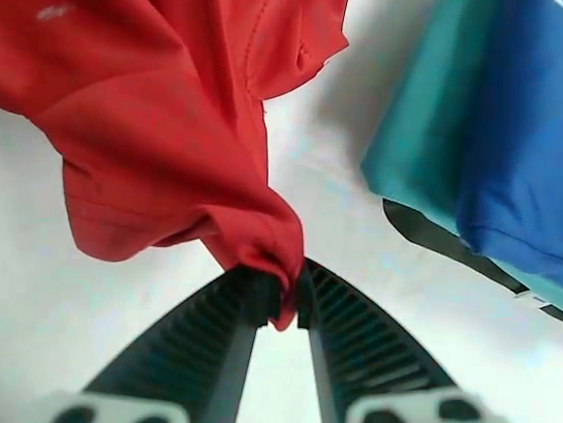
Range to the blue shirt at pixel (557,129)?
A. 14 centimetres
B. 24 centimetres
A
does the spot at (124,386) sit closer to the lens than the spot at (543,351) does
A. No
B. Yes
B
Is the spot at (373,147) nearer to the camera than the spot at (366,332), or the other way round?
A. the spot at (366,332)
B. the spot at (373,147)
A
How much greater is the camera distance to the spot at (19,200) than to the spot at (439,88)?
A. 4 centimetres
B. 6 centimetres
A
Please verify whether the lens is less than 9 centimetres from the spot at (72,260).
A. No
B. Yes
A
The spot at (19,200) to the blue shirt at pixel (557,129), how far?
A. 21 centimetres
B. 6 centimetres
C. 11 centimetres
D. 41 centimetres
A
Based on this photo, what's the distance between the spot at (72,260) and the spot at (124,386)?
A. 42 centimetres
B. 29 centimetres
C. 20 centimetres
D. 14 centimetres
D
